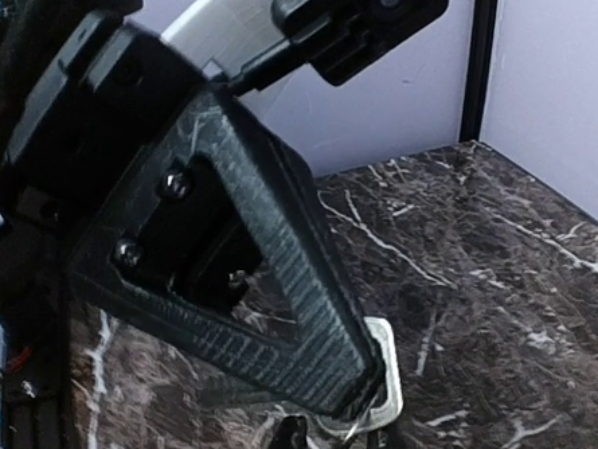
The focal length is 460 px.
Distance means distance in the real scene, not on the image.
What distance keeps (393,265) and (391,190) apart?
0.541ft

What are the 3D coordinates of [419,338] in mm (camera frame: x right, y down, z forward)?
(121, 116, 448)

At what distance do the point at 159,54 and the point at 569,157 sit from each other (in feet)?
2.320

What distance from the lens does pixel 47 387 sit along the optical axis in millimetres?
393

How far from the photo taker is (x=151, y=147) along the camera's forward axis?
0.367ft

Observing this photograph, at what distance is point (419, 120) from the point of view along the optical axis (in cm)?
78.9

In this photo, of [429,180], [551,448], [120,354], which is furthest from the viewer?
[429,180]

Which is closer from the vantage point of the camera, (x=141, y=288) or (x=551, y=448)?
(x=141, y=288)

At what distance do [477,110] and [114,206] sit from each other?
81.2 centimetres

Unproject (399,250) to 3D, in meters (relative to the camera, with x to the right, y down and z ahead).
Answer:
(0.124, 0.033, 0.559)

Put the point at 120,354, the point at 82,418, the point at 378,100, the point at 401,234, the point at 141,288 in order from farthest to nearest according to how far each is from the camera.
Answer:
the point at 378,100 → the point at 401,234 → the point at 120,354 → the point at 82,418 → the point at 141,288

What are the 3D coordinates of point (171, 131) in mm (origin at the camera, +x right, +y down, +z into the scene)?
(-32, -23, 110)

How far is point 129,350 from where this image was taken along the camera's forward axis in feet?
1.466

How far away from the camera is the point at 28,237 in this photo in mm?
404

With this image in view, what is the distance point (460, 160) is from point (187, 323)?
713 mm

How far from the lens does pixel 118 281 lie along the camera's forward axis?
0.354 feet

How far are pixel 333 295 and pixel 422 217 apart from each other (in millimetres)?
549

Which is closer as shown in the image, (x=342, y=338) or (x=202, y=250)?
(x=342, y=338)

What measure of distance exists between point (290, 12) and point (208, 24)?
30 millimetres

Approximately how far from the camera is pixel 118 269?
11.0 cm

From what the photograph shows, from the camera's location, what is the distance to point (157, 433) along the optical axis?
371mm

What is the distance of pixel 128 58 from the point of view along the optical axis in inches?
3.85

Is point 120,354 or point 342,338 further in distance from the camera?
point 120,354
